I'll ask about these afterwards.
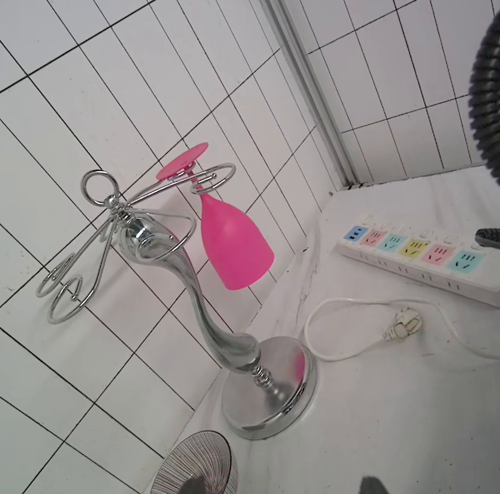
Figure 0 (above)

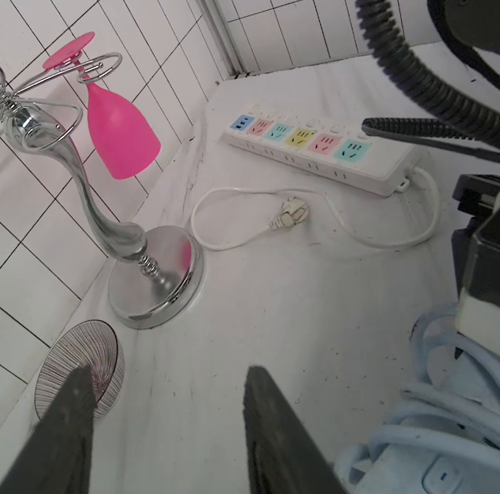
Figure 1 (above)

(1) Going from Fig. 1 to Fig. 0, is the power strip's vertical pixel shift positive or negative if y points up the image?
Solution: negative
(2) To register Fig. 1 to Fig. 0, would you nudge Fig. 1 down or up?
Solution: down
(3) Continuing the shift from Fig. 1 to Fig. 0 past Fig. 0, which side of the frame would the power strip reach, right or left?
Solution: right
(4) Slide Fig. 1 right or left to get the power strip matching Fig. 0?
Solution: right
